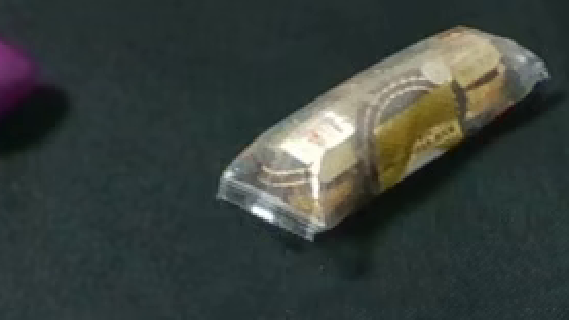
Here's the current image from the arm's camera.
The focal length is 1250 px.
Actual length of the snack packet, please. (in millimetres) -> 125
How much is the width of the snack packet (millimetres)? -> 43
